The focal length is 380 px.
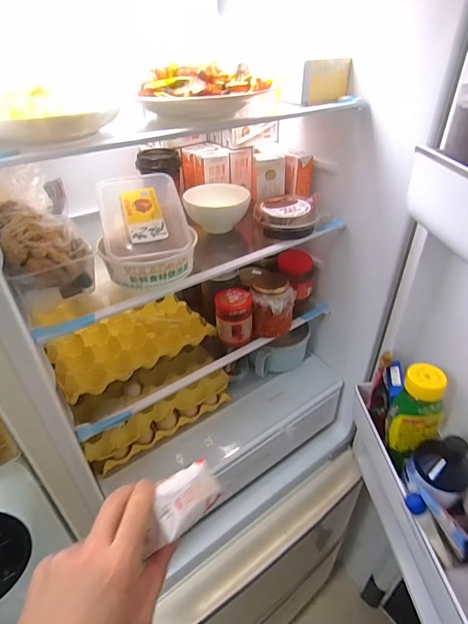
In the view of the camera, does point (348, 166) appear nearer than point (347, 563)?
Yes

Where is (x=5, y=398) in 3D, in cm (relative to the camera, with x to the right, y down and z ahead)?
(-20.3, 7.7, 33.4)

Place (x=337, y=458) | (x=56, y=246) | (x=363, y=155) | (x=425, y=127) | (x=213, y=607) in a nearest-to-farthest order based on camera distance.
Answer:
1. (x=56, y=246)
2. (x=425, y=127)
3. (x=363, y=155)
4. (x=213, y=607)
5. (x=337, y=458)

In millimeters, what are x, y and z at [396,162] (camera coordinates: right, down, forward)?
(254, -234, 589)

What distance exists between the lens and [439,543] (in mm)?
504

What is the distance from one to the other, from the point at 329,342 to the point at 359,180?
37.3cm

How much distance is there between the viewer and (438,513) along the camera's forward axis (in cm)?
50.1

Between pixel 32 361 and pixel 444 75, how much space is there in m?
0.594

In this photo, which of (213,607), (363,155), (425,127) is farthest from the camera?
(213,607)

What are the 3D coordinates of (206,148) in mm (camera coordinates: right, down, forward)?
(-55, -326, 751)

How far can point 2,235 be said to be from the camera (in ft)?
1.515

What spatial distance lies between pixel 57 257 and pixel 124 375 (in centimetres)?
25.1

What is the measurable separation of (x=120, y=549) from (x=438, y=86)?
0.634m

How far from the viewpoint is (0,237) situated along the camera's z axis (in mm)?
461

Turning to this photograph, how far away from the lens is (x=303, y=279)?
0.790m

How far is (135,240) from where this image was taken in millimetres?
519

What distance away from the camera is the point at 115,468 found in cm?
68.6

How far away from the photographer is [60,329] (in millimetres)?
467

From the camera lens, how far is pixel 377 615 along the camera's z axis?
4.528 feet

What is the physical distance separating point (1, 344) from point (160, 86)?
0.352 meters

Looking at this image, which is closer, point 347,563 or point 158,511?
point 158,511

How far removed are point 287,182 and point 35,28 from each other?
0.499m

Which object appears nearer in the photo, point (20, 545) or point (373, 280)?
point (20, 545)
